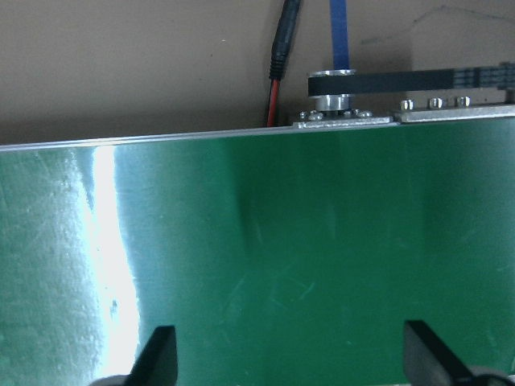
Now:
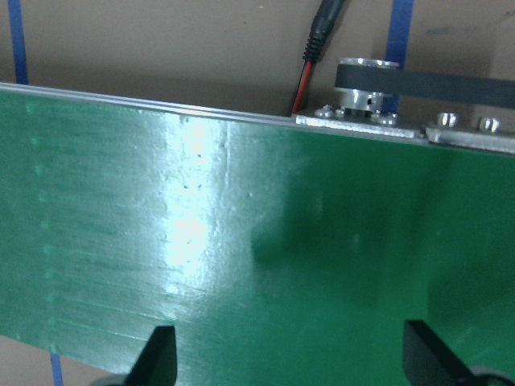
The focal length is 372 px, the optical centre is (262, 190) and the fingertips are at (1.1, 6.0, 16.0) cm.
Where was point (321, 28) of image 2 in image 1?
[281, 51]
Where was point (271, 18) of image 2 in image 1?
[234, 49]
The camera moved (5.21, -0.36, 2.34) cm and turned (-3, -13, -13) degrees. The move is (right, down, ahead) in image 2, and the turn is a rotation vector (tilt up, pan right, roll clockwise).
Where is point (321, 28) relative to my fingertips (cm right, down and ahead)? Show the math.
Match in image 1: (281, 51)
Lens distortion: small
With the camera's turn undone = (281, 51) rotated by (3, 13, 13) degrees = (405, 39)
Shift in x = 405 − 321 = 84 px
Pixels from centre = 405 − 262 = 143 px
Depth = (focal length × move right − pixels from centre × move ahead) / shift = (372 × 5.21 − 143 × 2.34) / 84 = (1938.12 − 334.62) / 84 = 1603.5 / 84 = 19.1 cm
Right of the camera = (x − centre x) × depth / focal length = (321 − 262) × 19.1 / 372 = 3.0 cm
Down from the camera = (y − centre y) × depth / focal length = (28 − 190) × 19.1 / 372 = -8.3 cm
From the fingertips = (right, down, depth) − fingertips = (3.0, -8.3, 19.1) − (1.1, 6.0, 16.0) = (1.9, -14.3, 3.1) cm
Between the fingers? no
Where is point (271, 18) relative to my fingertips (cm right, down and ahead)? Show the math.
Match in image 1: (234, 49)
Lens distortion: small
With the camera's turn undone = (234, 49) rotated by (3, 13, 13) degrees = (355, 30)
Shift in x = 355 − 271 = 84 px
Pixels from centre = 355 − 262 = 93 px
Depth = (focal length × move right − pixels from centre × move ahead) / shift = (372 × 5.21 − 93 × 2.34) / 84 = (1938.12 − 217.62) / 84 = 1720.5 / 84 = 20.5 cm
Right of the camera = (x − centre x) × depth / focal length = (271 − 262) × 20.5 / 372 = 0.5 cm
Down from the camera = (y − centre y) × depth / focal length = (18 − 190) × 20.5 / 372 = -9.5 cm
From the fingertips = (right, down, depth) − fingertips = (0.5, -9.5, 20.5) − (1.1, 6.0, 16.0) = (-0.6, -15.5, 4.5) cm
Between the fingers? no
